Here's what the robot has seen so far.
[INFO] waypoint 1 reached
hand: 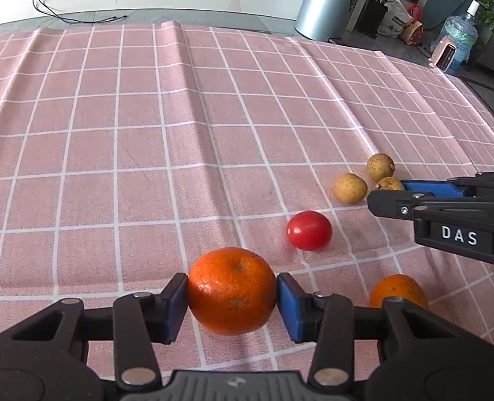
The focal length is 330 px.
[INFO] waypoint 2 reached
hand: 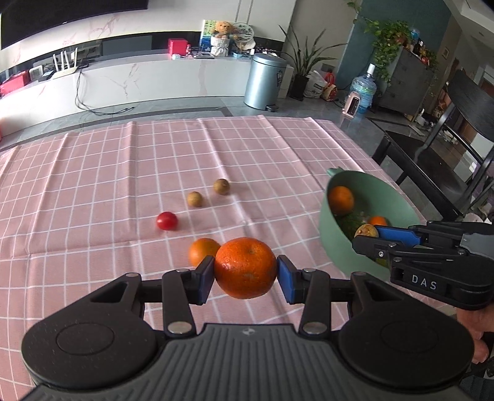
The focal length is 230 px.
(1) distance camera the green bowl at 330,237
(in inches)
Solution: 11.5
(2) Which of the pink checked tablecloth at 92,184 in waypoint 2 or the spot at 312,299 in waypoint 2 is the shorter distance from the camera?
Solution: spot at 312,299 in waypoint 2
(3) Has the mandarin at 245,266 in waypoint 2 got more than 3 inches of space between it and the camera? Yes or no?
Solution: yes
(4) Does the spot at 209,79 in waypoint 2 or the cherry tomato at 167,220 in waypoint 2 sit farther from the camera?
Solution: spot at 209,79 in waypoint 2
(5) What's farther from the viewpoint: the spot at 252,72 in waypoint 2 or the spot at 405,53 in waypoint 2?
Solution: spot at 405,53 in waypoint 2
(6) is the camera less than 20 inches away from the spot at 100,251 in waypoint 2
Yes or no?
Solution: yes
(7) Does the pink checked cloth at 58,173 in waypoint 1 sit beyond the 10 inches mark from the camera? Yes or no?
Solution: no
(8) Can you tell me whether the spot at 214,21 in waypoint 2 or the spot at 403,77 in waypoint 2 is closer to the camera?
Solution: spot at 214,21 in waypoint 2
